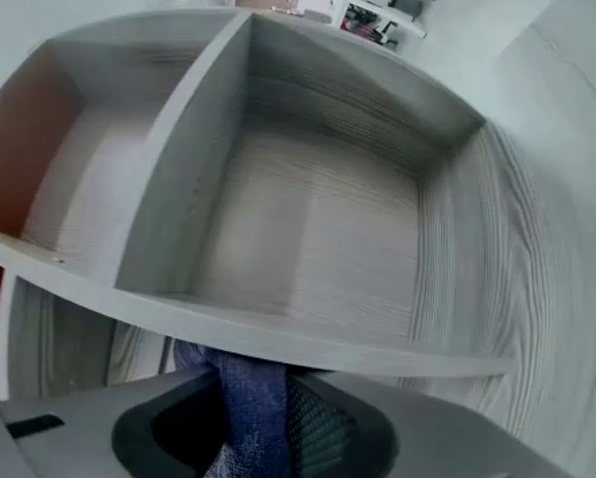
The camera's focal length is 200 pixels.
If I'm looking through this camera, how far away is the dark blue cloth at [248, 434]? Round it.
8 cm
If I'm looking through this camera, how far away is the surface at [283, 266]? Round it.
21 cm
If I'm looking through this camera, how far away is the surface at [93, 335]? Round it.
12 cm
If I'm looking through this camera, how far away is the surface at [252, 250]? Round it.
21 cm
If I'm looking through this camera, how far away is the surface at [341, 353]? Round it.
7 cm
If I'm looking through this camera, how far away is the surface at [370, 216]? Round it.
26 cm
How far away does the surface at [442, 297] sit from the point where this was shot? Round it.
21 cm
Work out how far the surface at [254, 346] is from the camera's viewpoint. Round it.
7 cm
